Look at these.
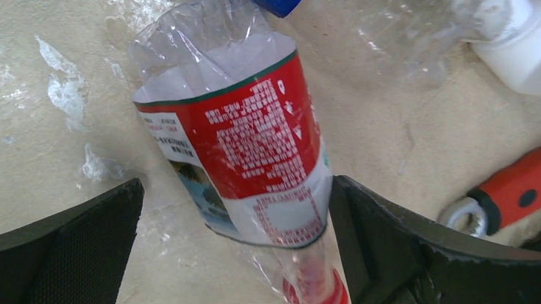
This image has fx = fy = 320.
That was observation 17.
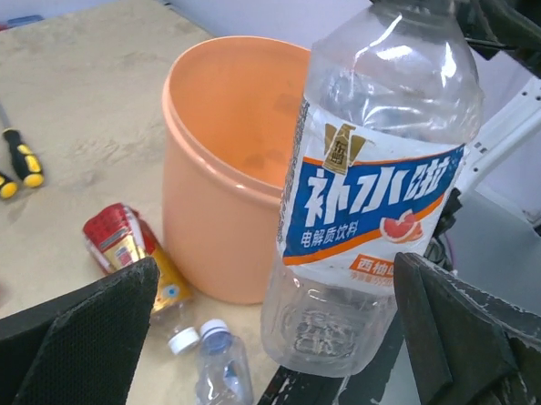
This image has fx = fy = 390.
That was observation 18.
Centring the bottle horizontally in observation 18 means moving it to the left.
